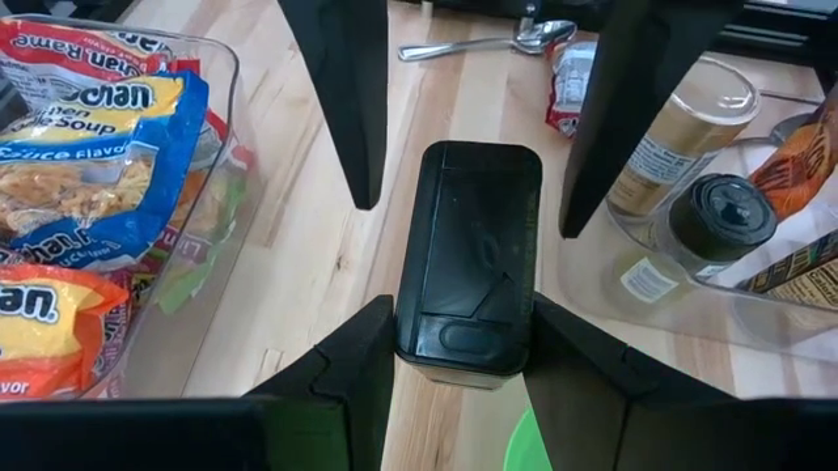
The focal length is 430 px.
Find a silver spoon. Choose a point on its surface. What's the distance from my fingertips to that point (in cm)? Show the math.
Where the fingertips would meet: at (461, 313), depth ≈ 11.0 cm
Silver spoon: at (551, 32), depth ≈ 42.8 cm
Ahead = object depth - fingertip depth = 42.8 - 11.0 = 31.8 cm
Right of the fingertips ≈ 12.2 cm
Down from the fingertips ≈ -23.0 cm
Distance = √(ahead² + right² + down²) = √(31.8² + 12.2² + (-23.0)²) = 41.1 cm
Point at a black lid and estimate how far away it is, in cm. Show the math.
Location: (723, 217)
Opposite edges: (689, 249), (755, 188)
Size in the image = √((755 - 689)² + (249 - 188)²) = 90 px
Real size ≈ 4.8 cm
Distance = focal length × real size / size in the image = 430 × 4.8 / 90 = 22.9 cm
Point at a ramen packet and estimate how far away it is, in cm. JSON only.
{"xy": [97, 152], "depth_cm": 21.4}
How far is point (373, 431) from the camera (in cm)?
7.7
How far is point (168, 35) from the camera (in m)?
0.26
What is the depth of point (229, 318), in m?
0.28
